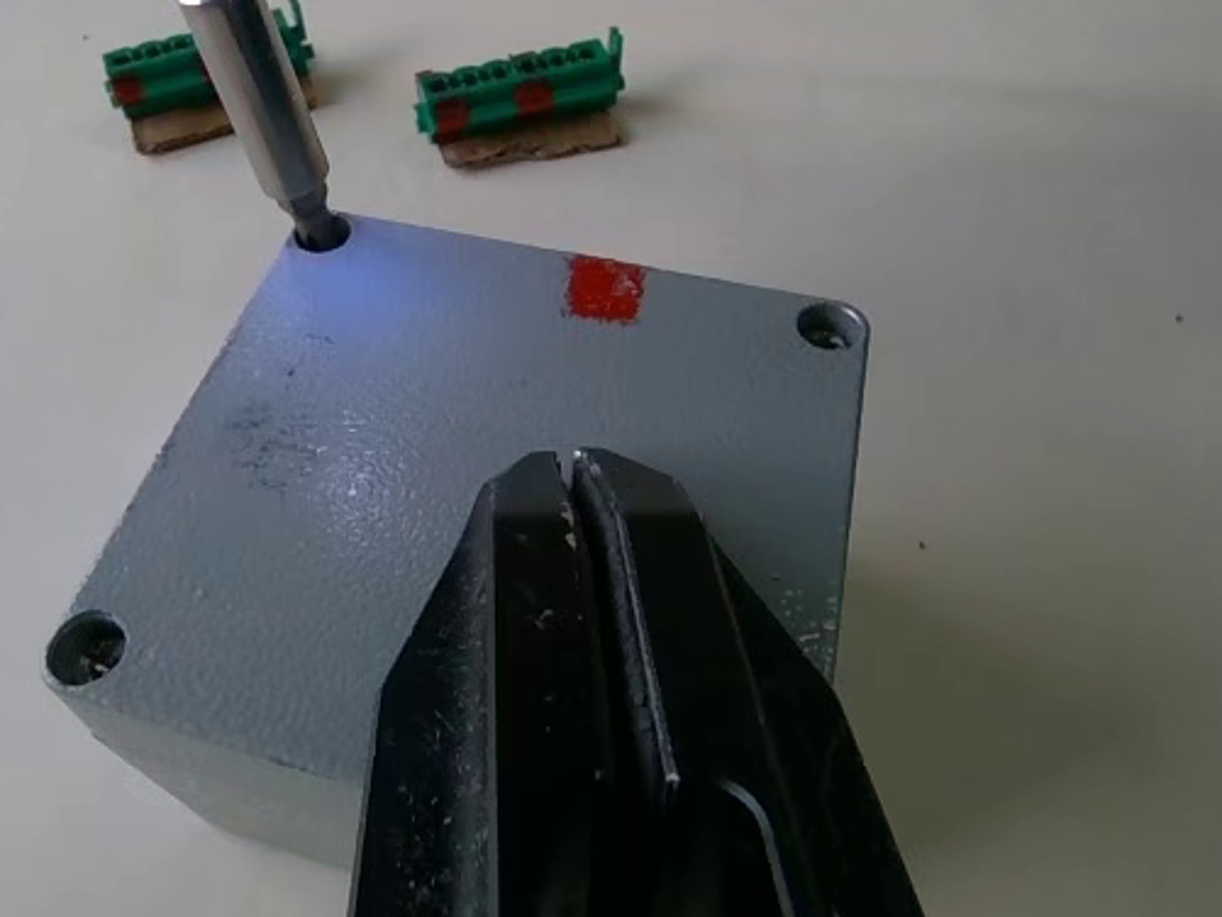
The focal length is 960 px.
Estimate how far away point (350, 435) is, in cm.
11.0
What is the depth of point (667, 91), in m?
0.225
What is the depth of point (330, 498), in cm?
10.5
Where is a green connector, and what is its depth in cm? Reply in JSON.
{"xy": [476, 98], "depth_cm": 20.7}
